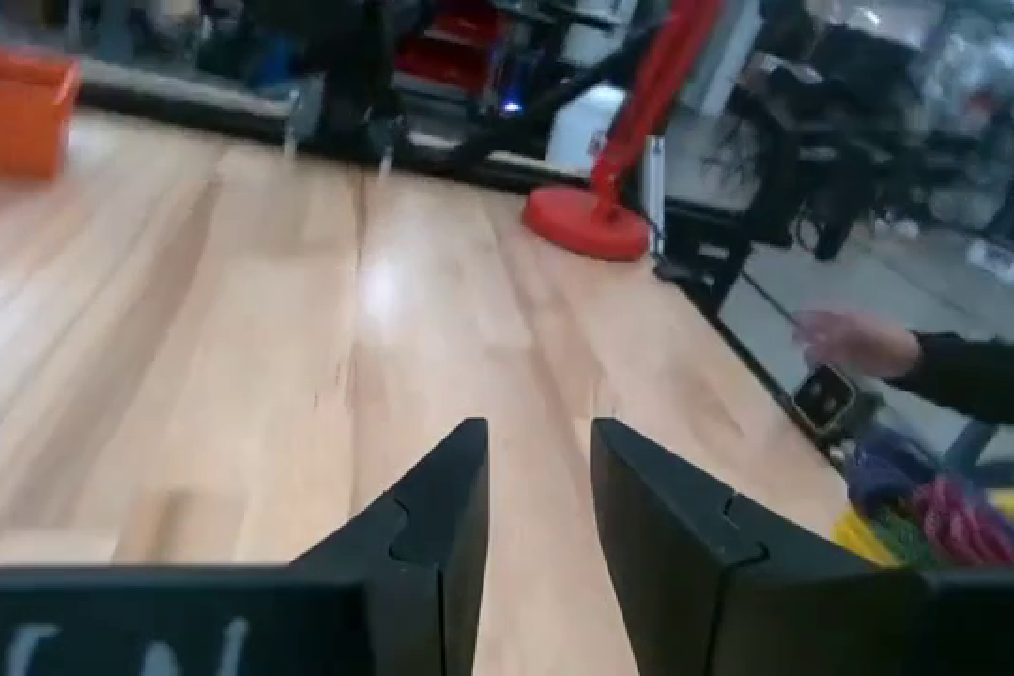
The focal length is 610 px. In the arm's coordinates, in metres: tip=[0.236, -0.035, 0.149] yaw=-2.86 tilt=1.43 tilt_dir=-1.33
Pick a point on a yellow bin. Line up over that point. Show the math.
Yellow bin: pixel (945, 521)
Spot straight below the gripper: below the image
Gap right in the image: about 0.183 m
Gap up in the image: about 0.083 m
Image right, in the arm's axes = (cos(yaw), sin(yaw)) = (cos(-2.86), sin(-2.86)) = (-0.961, -0.278)
Image up, in the arm's axes = (-sin(yaw), cos(yaw)) = (0.278, -0.961)
Move = gap right * image right + gap up * image up = 0.183 * (-0.961, -0.278) + 0.083 * (0.278, -0.961) = (-0.153, -0.131) m
Target = tip + move = (0.236, -0.035) + (-0.153, -0.131) = (0.083, -0.166) m
Distance to move = sqrt((-0.153)^2 + (-0.131)^2) = 0.201 m
Lined up before the move (within 0.02 m)? 0.201 >= 0.02, so no
